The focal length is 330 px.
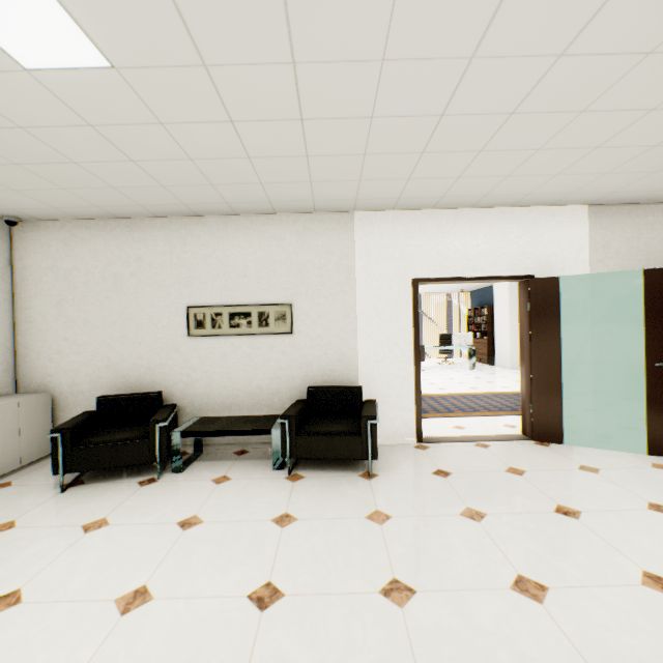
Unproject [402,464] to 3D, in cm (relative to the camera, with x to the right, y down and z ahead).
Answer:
(78, 146, 363)

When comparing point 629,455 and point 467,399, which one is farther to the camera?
point 467,399

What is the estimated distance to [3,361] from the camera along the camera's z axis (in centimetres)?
411

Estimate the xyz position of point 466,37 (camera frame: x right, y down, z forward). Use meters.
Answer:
(0.70, -1.53, 1.73)

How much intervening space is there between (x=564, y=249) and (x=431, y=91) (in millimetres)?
3222

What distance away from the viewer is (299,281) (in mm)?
4270

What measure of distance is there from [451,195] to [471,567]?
139 inches

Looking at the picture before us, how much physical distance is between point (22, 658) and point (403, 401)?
3.67 meters

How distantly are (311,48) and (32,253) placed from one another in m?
4.53

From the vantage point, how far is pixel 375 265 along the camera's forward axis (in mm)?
4266

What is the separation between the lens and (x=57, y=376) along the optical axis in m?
4.28

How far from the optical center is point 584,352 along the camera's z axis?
428 centimetres

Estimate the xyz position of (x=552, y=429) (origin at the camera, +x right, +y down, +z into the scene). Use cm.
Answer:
(274, 121, 411)

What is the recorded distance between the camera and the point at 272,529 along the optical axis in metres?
2.51

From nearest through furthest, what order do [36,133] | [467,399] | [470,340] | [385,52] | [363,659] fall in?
[363,659] < [385,52] < [36,133] < [467,399] < [470,340]

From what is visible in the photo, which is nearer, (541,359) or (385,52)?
(385,52)

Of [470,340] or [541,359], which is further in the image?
[470,340]

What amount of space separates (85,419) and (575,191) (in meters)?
6.02

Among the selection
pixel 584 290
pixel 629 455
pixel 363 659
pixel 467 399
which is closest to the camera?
pixel 363 659

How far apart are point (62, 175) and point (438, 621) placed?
4.45 metres

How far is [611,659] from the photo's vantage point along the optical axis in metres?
1.48

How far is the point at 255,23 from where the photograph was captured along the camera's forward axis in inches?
63.5

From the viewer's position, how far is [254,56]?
1.81 metres
